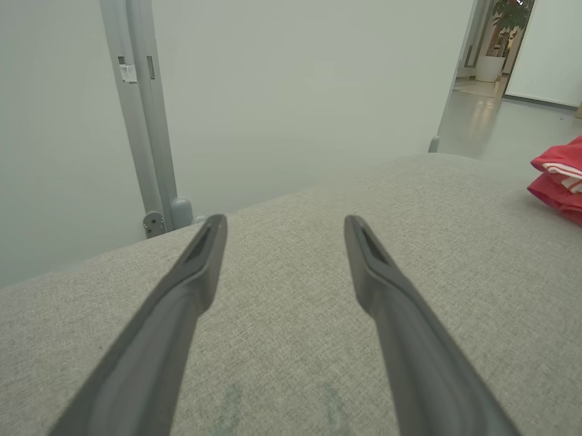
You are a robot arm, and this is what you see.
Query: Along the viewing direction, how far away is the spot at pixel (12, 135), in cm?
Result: The camera is 36.9 centimetres from the spot at pixel (12, 135).
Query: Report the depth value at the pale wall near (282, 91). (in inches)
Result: About 24.6 inches.
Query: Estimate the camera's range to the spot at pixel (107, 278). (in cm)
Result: The spot at pixel (107, 278) sits about 22.1 centimetres away.
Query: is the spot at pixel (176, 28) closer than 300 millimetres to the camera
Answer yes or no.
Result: No
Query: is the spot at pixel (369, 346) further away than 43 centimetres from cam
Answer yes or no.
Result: No
